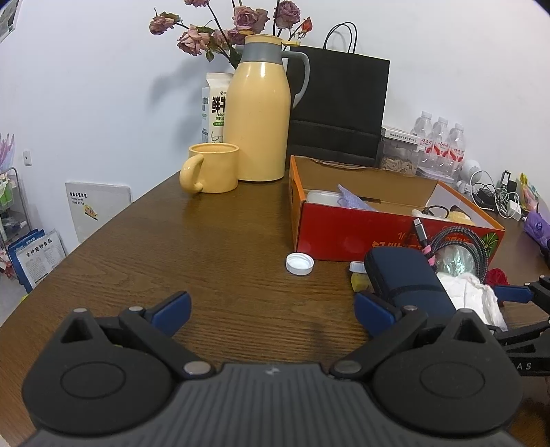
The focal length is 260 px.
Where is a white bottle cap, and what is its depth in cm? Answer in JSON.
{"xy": [298, 263], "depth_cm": 27.4}
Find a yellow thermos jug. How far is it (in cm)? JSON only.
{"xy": [258, 92], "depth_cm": 44.2}
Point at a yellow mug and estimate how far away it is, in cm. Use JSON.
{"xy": [209, 170], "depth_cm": 43.0}
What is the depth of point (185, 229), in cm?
33.6
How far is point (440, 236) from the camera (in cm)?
24.8
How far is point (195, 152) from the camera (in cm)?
41.7
